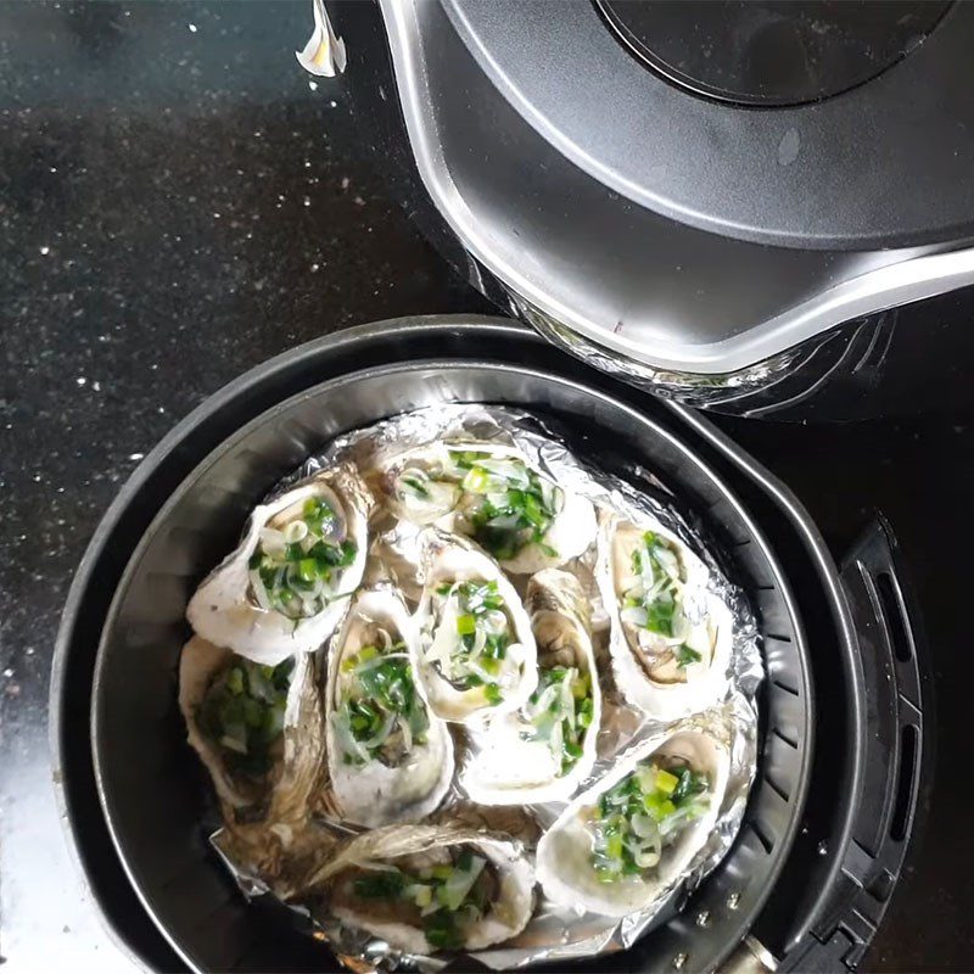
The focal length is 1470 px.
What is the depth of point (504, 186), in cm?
36.4
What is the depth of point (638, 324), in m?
0.38
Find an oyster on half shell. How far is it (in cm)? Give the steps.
Pixel: (381, 717)
Edges: (367, 593), (393, 819)
Apparent span = √((393 − 367)² + (819 − 593)²) = 227 px
Actual span ≈ 7.9 cm
Distance from the camera = focal length × actual span ÷ apparent span = 1470 × 7.9 ÷ 227 = 51.2 cm
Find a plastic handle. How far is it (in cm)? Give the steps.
Pixel: (879, 754)
Edges: (850, 969), (886, 524)
Apparent span = √((886 − 850)² + (969 − 524)²) = 446 px
Actual span ≈ 14.1 cm
Distance from the camera = focal length × actual span ÷ apparent span = 1470 × 14.1 ÷ 446 = 46.5 cm
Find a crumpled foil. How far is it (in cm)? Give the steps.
Pixel: (615, 712)
Edges: (542, 420), (552, 961)
Apparent span = √((552 − 542)² + (961 − 420)²) = 541 px
Actual span ≈ 18.4 cm
Distance from the camera = focal length × actual span ÷ apparent span = 1470 × 18.4 ÷ 541 = 50.0 cm
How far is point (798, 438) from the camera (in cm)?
51.2
